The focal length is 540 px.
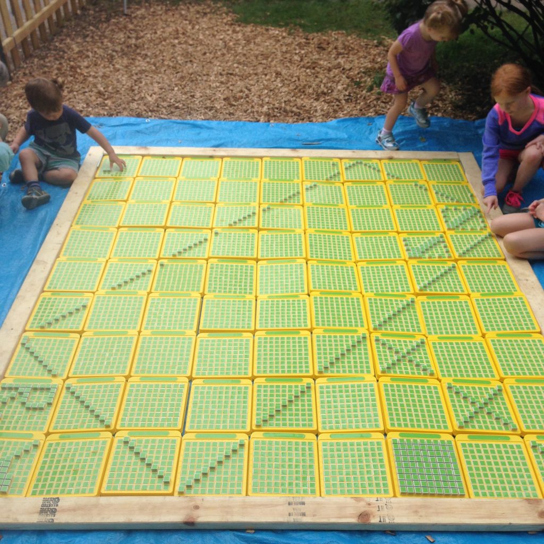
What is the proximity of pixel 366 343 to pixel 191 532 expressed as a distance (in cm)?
124

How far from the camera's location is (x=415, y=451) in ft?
7.82

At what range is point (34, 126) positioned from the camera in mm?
3684

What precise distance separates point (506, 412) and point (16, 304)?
8.50 ft

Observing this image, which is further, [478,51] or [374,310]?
[478,51]

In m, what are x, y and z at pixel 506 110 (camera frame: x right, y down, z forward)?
(1.46, -1.01, 3.37)

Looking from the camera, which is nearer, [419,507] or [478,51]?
[419,507]

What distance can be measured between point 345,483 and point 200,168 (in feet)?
8.26

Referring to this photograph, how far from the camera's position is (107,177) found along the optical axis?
3.88 meters

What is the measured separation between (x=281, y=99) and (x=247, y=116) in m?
0.43

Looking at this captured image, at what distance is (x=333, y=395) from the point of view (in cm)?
259

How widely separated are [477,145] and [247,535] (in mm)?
3434

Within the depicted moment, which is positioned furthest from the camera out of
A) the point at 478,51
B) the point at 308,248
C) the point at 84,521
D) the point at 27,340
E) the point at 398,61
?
the point at 478,51

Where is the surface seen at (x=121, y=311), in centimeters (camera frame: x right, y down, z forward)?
(-82, 22, 296)

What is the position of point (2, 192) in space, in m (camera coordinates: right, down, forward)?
(-1.87, -0.55, 3.76)

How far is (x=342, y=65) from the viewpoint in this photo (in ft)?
18.2

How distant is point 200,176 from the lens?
3906 mm

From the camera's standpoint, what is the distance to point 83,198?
370 centimetres

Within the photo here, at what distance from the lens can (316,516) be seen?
217 cm

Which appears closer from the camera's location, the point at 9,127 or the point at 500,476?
the point at 500,476

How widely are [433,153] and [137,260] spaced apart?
238 centimetres

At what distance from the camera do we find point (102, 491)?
2.24 m

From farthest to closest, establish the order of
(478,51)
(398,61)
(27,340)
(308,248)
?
(478,51), (398,61), (308,248), (27,340)
